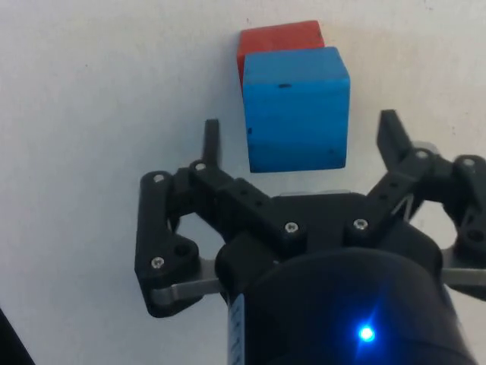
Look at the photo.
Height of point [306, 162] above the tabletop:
0.103 m.
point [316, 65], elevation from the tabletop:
0.083 m.
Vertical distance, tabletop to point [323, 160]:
0.104 m.
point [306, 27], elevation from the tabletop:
0.015 m.
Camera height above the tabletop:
0.306 m.
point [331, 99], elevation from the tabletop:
0.104 m.
